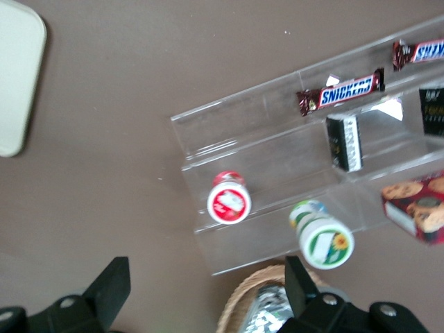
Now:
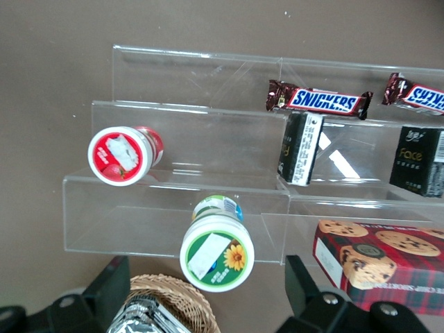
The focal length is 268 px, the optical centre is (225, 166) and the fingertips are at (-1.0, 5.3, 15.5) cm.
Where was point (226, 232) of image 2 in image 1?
[328, 229]
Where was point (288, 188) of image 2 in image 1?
[348, 175]
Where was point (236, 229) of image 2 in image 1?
[333, 225]
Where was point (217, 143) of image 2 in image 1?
[280, 160]
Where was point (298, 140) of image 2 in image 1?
[343, 140]
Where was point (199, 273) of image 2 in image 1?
[321, 260]
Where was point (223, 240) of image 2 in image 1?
[329, 235]
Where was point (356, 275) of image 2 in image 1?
[425, 224]
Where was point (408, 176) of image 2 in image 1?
[439, 126]
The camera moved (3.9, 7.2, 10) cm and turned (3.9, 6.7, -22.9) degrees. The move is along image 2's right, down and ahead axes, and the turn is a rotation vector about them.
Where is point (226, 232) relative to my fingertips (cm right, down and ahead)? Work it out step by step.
Match in image 1: (328, 229)
Lens distortion: small
With the camera's turn undone = (328, 229) rotated by (-3.9, -6.7, 22.9) degrees = (261, 275)
Parallax in y = 275 - 232 = 43 px
Pixels from centre = 275 - 166 = 109 px
Depth = (focal length · move down - pixels from centre · move ahead) / parallax = (268 · 7.2 - 109 · 10) / 43 = (1929.6 - 1090) / 43 = 839.6 / 43 = 19.5 cm
Right of the camera = (x - centre x) · depth / focal length = (226 - 225) · 19.5 / 268 = 0.1 cm
Down from the camera = (y - centre y) · depth / focal length = (232 - 166) · 19.5 / 268 = 4.8 cm
Offset = (right, down, depth) - fingertips = (0.1, 4.8, 19.5) - (-1.0, 5.3, 15.5) = (1.1, -0.5, 4.0) cm
Would the fingertips close on that exact spot? no
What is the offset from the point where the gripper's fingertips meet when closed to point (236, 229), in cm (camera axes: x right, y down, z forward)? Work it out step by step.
Match in image 1: (333, 225)
Lens distortion: small
With the camera's turn undone = (333, 225) rotated by (-3.9, -6.7, 22.9) degrees = (267, 273)
Parallax in y = 273 - 229 = 44 px
Pixels from centre = 273 - 166 = 107 px
Depth = (focal length · move down - pixels from centre · move ahead) / parallax = (268 · 7.2 - 107 · 10) / 44 = (1929.6 - 1070) / 44 = 859.6 / 44 = 19.5 cm
Right of the camera = (x - centre x) · depth / focal length = (236 - 225) · 19.5 / 268 = 0.8 cm
Down from the camera = (y - centre y) · depth / focal length = (229 - 166) · 19.5 / 268 = 4.6 cm
Offset = (right, down, depth) - fingertips = (0.8, 4.6, 19.5) - (-1.0, 5.3, 15.5) = (1.8, -0.7, 4.0) cm
Would the fingertips close on that exact spot? no
